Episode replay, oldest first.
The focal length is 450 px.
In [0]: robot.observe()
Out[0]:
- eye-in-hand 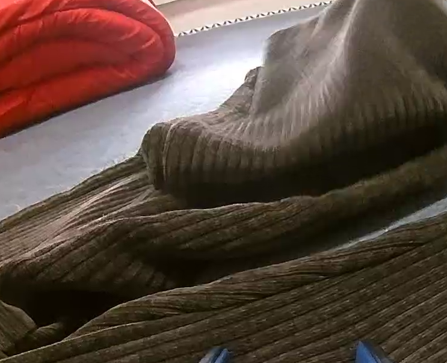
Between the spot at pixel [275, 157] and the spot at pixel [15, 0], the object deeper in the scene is the spot at pixel [15, 0].
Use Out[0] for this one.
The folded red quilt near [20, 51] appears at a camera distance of 73 cm.
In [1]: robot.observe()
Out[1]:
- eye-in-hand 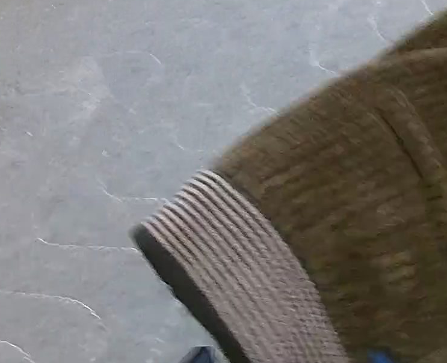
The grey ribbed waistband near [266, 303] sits 14 cm from the camera.
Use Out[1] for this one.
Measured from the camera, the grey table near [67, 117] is 29 cm away.
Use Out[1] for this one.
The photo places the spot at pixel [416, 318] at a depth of 15 cm.
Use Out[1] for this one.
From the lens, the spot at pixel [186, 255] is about 14 cm away.
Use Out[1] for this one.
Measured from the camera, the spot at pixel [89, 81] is 31 cm away.
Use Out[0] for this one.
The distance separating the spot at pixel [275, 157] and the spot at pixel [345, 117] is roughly 4 cm.
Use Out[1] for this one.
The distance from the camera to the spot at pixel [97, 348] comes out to 21 cm.
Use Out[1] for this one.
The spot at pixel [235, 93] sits 27 cm from the camera.
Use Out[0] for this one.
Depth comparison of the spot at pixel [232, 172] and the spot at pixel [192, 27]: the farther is the spot at pixel [192, 27].
